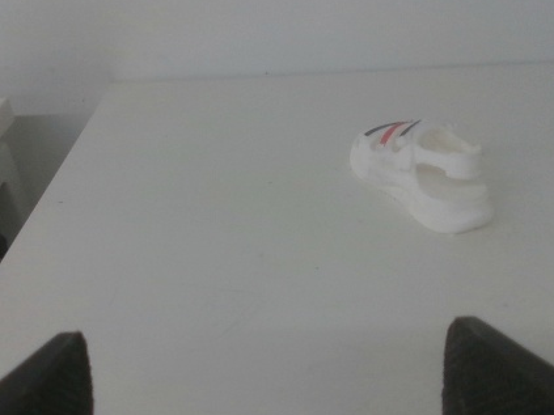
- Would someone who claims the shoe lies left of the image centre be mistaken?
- Yes.
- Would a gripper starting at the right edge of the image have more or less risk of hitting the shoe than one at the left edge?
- More.
